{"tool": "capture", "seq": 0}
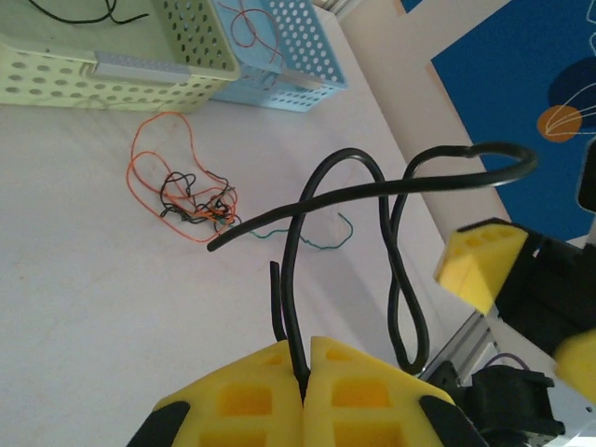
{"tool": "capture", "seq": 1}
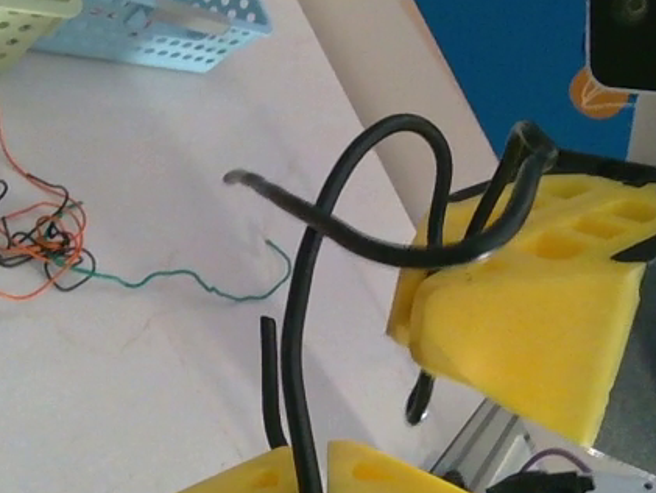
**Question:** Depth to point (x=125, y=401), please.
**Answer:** approx. 36.1 cm

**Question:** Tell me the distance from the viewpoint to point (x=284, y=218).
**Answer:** approx. 57.0 cm

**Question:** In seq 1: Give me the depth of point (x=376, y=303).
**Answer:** approx. 63.1 cm

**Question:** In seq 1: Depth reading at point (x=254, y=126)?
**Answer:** approx. 60.1 cm

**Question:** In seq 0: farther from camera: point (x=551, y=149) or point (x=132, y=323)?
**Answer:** point (x=551, y=149)

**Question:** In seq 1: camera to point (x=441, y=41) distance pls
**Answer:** approx. 76.0 cm

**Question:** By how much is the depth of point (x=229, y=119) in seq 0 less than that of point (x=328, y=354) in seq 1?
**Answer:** 7.8 cm

